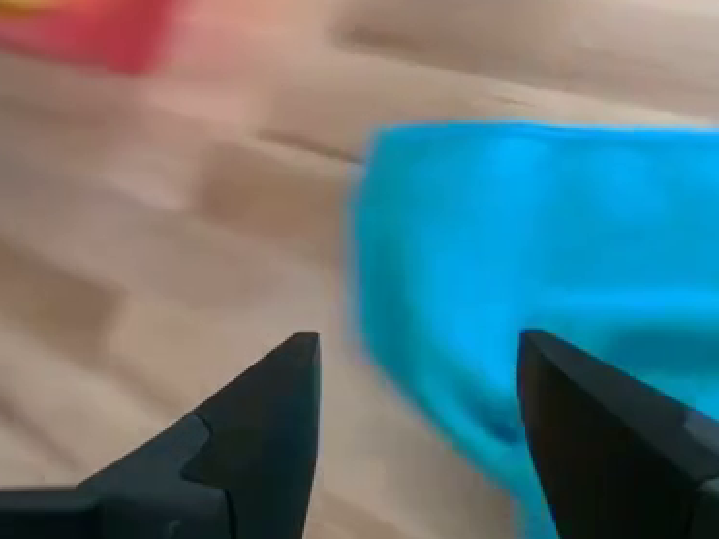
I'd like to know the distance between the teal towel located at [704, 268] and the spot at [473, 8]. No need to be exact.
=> 13 cm.
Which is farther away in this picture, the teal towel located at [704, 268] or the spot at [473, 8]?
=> The spot at [473, 8].
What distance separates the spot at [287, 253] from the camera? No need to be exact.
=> 27 cm.
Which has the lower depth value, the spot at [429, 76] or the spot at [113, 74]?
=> The spot at [429, 76].
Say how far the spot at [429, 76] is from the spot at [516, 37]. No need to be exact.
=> 4 cm.
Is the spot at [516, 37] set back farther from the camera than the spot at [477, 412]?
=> Yes.
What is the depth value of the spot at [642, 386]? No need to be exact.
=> 8 cm.
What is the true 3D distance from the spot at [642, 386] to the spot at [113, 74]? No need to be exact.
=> 32 cm.
